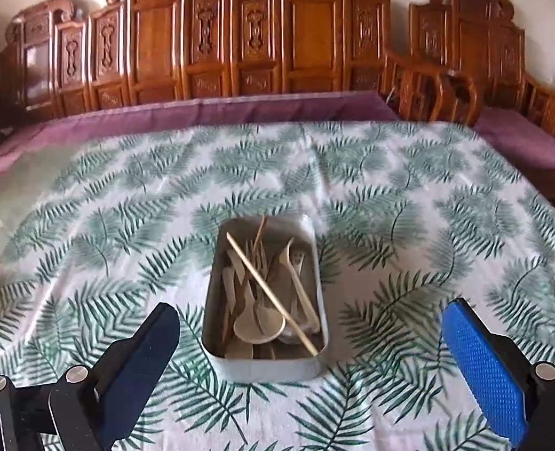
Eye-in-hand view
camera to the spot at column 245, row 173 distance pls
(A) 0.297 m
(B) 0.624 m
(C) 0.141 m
B
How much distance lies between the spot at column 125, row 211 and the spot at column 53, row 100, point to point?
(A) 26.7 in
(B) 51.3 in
B
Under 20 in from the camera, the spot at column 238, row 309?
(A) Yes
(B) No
A
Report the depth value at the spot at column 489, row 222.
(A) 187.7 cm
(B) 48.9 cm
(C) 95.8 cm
B
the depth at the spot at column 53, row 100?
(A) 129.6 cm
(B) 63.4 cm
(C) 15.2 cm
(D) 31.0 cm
A
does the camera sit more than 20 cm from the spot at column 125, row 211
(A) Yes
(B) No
A
